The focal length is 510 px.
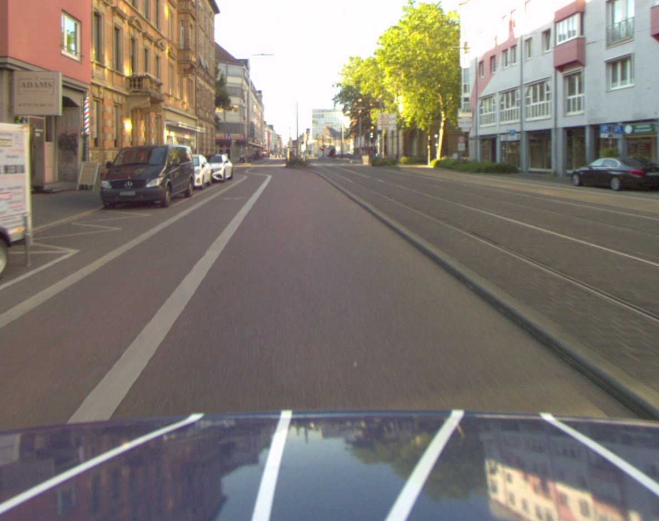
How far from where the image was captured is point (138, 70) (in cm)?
2452

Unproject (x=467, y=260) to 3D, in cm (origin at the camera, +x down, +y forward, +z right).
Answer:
(-6, 912, 230)

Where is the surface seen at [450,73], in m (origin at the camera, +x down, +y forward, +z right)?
(-18.70, 49.35, 11.95)

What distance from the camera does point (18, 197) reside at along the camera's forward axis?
6.81 meters

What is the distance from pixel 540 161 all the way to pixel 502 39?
10.6 m

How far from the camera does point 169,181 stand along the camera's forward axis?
1419 cm

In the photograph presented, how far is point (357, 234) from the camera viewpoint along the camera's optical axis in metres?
11.9

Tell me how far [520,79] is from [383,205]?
79.5 ft

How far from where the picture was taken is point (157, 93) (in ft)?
80.9

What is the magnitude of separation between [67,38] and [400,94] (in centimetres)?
4486

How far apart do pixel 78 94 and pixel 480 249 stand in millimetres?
15654

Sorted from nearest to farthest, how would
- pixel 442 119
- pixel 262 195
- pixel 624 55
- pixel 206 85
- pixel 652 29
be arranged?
pixel 262 195 < pixel 652 29 < pixel 624 55 < pixel 206 85 < pixel 442 119

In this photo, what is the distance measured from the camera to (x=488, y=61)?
1634 inches

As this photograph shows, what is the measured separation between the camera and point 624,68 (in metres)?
25.2

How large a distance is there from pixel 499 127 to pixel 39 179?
34319mm

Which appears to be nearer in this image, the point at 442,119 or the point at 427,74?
the point at 427,74

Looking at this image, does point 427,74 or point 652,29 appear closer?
point 652,29

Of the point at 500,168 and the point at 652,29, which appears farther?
the point at 500,168

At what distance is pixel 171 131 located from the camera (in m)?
32.1

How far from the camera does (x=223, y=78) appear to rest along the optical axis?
6527 cm

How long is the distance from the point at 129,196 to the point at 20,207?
6.48 meters

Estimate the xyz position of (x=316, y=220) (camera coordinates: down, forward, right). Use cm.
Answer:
(-116, 1440, -45)

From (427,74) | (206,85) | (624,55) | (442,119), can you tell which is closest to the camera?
(624,55)
